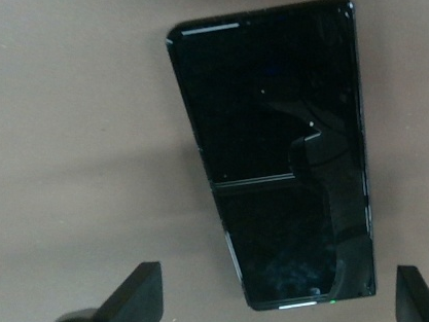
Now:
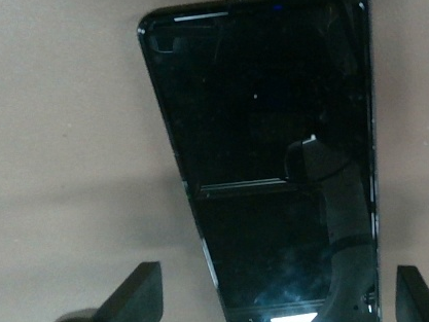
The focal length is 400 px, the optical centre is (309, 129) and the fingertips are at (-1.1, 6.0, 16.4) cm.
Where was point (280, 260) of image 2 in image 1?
[287, 232]
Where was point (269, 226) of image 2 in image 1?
[276, 198]
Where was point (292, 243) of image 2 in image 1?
[297, 216]
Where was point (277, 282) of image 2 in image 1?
[285, 251]
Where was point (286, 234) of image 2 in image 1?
[292, 208]
